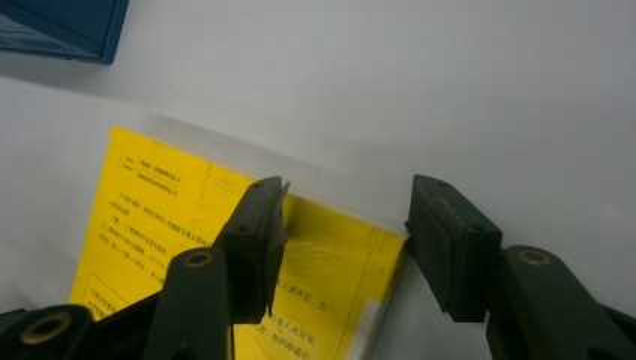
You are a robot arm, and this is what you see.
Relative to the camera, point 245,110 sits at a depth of 14.5 centimeters.
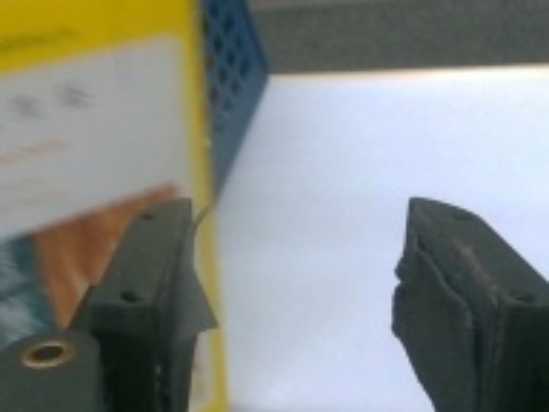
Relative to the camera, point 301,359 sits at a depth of 30.9 centimeters.
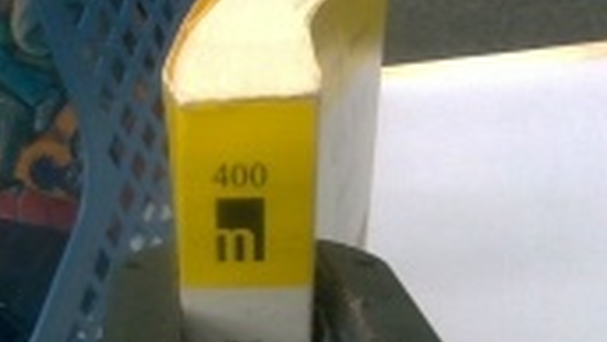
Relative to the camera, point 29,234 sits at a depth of 33.3 centimeters.
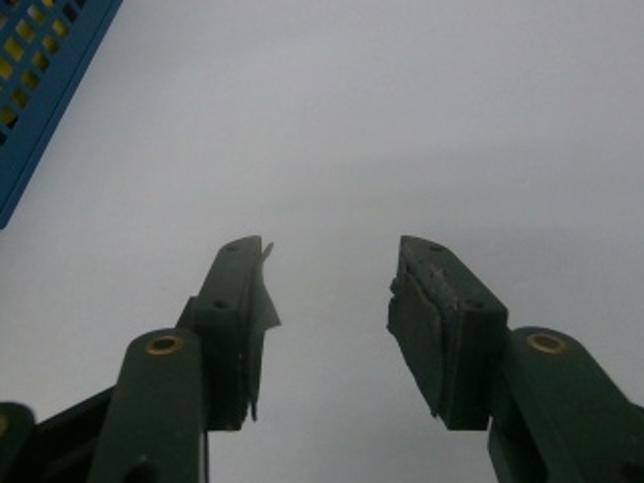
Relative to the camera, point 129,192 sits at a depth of 24.4 centimeters.
